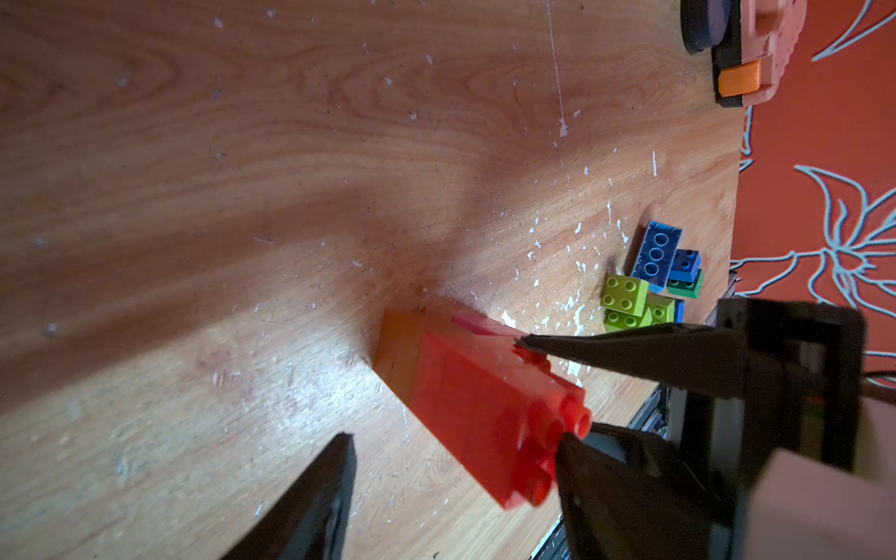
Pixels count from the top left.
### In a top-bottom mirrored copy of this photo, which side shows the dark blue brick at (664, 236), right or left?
right

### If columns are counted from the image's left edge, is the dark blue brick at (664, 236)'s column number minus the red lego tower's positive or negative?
positive

